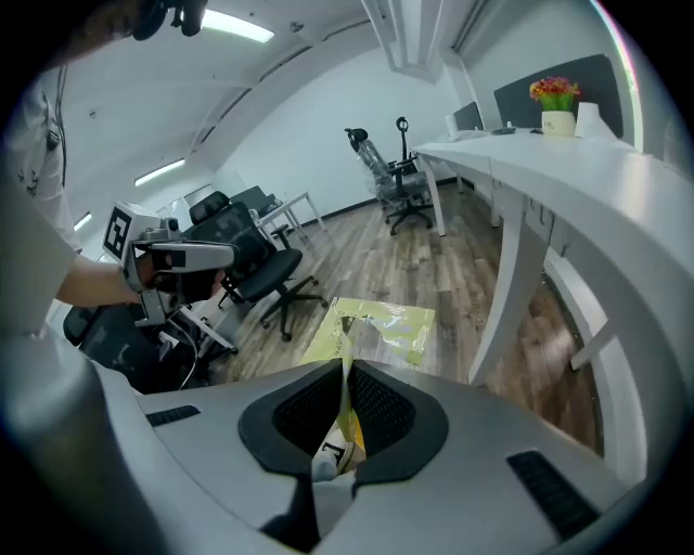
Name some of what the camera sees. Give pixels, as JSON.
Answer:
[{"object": "wrapper", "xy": [374, 324]}]

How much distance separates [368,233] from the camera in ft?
6.567

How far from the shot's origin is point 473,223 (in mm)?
1254

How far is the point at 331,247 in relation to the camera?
2139 millimetres

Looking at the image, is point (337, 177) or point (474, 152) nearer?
point (474, 152)

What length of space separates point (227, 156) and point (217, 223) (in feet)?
11.708

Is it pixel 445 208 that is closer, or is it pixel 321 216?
pixel 445 208

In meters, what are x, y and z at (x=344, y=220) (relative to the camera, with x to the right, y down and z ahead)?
(-0.064, -1.109, 2.895)

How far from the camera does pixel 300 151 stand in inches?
99.44

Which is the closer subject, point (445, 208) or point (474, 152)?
point (474, 152)

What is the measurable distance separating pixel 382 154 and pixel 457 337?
2.823 m

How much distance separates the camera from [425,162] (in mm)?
967

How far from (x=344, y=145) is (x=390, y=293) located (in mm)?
2699

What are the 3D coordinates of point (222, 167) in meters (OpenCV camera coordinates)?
(-3.128, -2.854, 3.031)

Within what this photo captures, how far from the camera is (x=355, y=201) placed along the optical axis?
9.739 ft

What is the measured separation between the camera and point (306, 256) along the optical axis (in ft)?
7.516

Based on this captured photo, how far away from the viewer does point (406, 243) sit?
146.5cm

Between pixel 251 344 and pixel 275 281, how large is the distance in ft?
2.439
